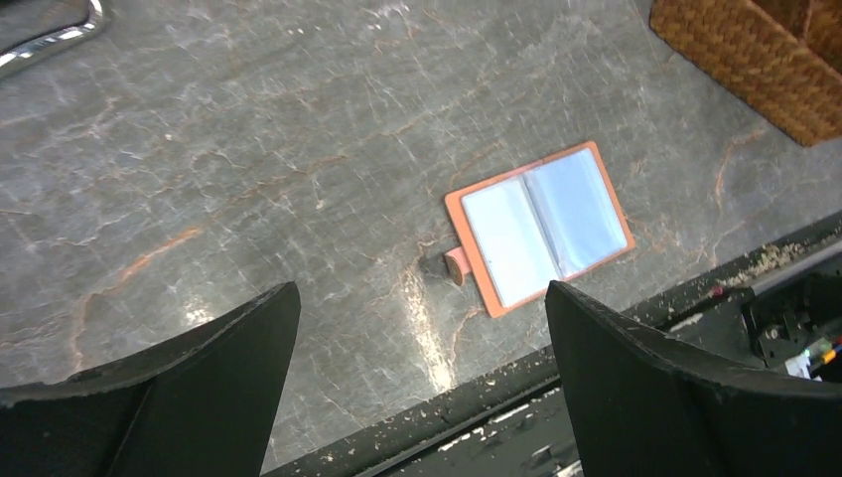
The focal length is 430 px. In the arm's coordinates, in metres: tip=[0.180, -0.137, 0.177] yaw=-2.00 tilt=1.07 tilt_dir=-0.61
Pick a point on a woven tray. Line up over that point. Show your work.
Woven tray: pixel (764, 44)
Spot straight below the gripper: (351, 302)
Gap right in the picture ~ 0.366 m
Gap up in the picture ~ 0.238 m
Picture right, in the arm's axes = (cos(yaw), sin(yaw)) = (cos(-2.00), sin(-2.00)) = (-0.416, -0.909)
Picture up, in the arm's axes = (-sin(yaw), cos(yaw)) = (0.909, -0.416)
Move = gap right * picture right + gap up * picture up = 0.366 * (-0.416, -0.909) + 0.238 * (0.909, -0.416) = (0.064, -0.432) m
Target = tip + move = (0.180, -0.137) + (0.064, -0.432) = (0.244, -0.569) m
Length of the move = sqrt(0.064**2 + (-0.432)**2) = 0.437 m
Lined up before moving (within 0.02 m)? 0.437 >= 0.02, so no
